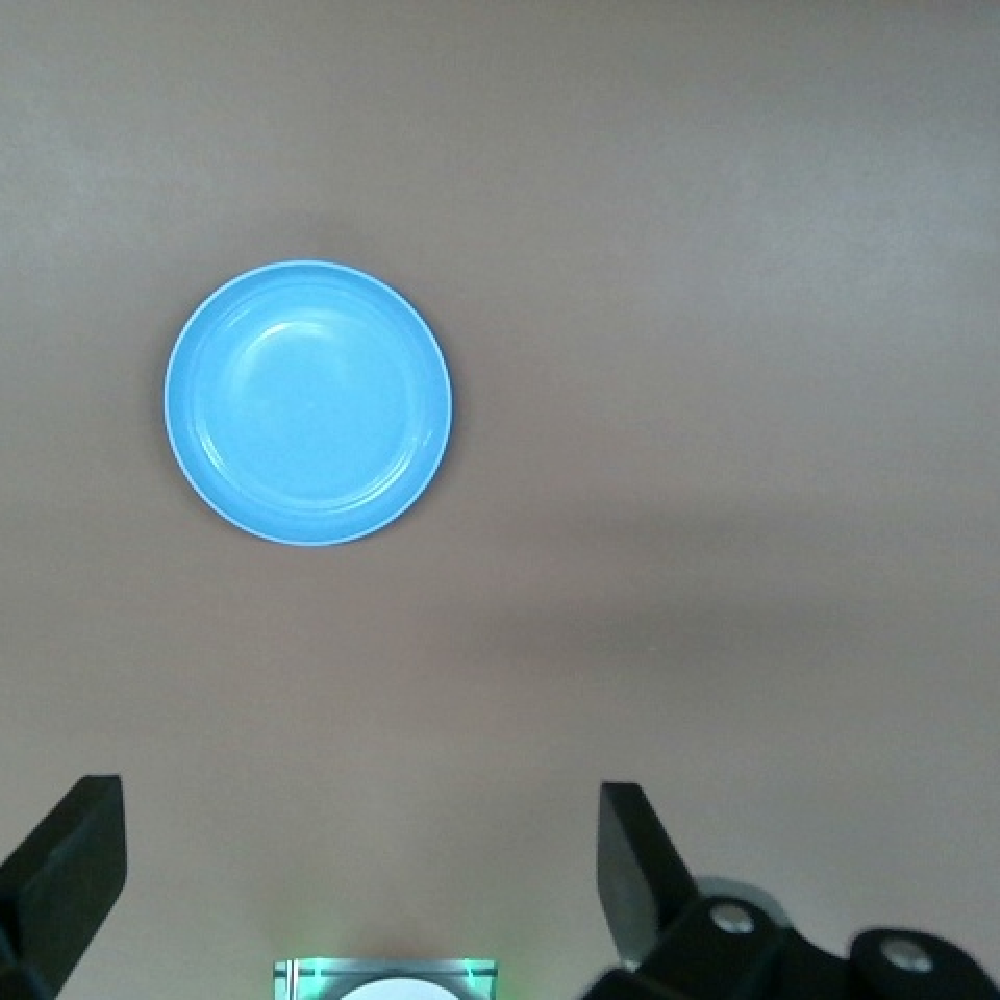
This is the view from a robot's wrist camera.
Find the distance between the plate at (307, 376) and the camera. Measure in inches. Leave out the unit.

22.6

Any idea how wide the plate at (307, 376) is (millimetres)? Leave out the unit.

199

